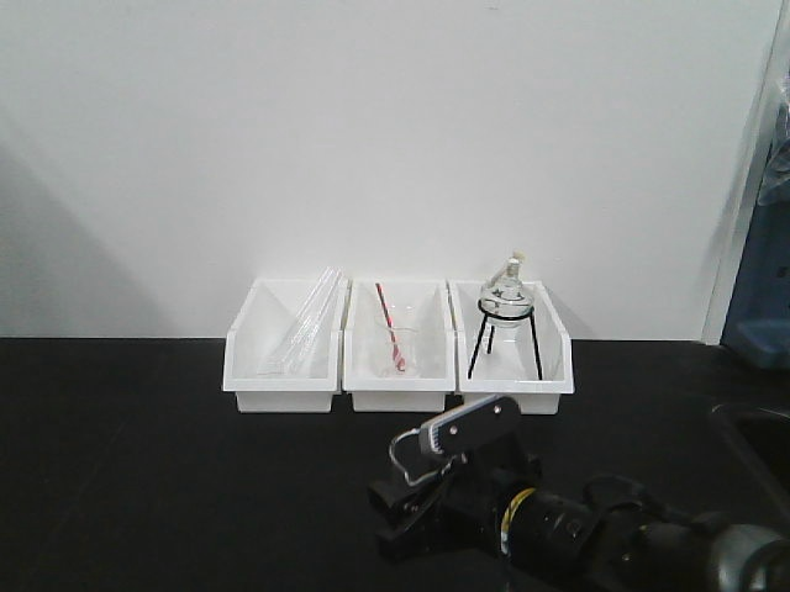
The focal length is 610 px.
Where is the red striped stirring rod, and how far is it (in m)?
(400, 361), 0.960 m
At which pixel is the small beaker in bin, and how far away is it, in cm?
(385, 364), 96.9 cm
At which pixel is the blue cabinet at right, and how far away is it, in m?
(757, 324), 0.999 m
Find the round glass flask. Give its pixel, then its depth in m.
(504, 296), 0.898 m
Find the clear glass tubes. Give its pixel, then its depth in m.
(310, 324), 1.003 m
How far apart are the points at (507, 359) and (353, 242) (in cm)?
31.6
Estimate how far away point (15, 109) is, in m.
0.90
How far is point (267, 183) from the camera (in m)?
0.94
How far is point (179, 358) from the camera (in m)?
1.01
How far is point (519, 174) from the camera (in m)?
0.94
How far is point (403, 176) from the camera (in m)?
0.94
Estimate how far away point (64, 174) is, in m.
0.94
